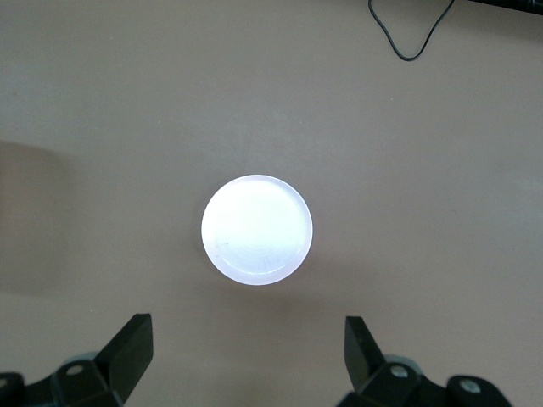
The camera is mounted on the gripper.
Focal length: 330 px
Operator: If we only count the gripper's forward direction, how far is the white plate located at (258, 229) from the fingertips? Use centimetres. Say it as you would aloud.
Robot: Forty centimetres
